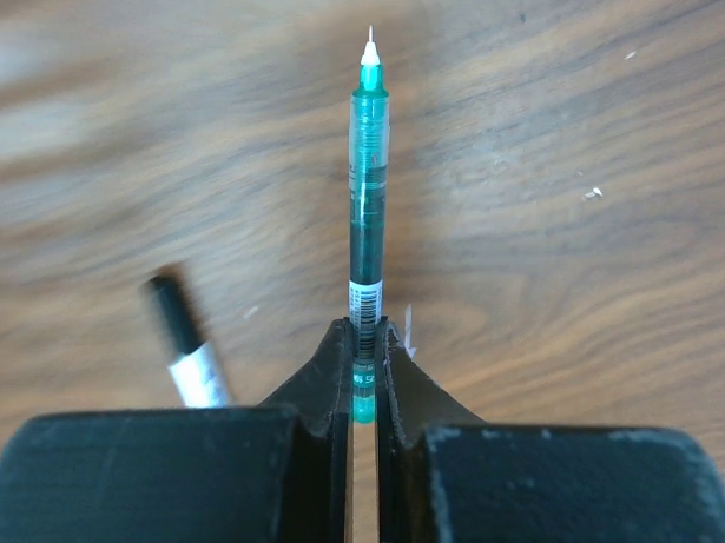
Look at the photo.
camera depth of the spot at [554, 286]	0.169 m
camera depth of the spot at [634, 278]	0.168 m
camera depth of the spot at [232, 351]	0.184 m
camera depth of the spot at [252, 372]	0.189 m
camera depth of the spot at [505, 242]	0.161 m
